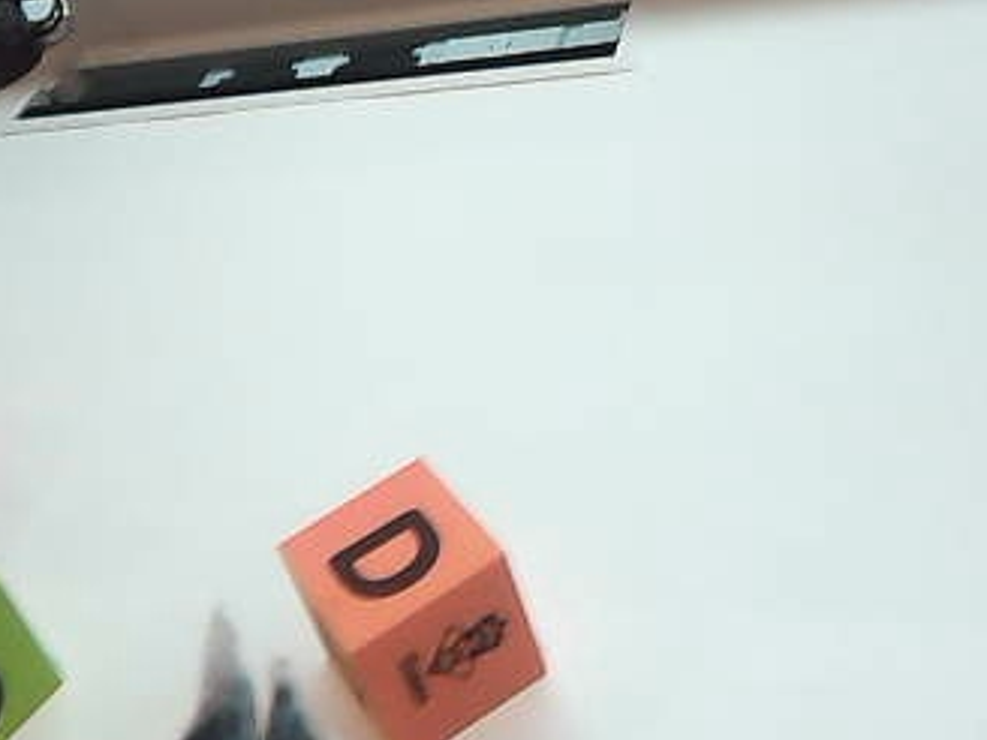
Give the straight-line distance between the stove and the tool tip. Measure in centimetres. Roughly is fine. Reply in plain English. I can't spot any stove.
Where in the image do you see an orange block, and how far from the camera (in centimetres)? [413, 609], 36 cm
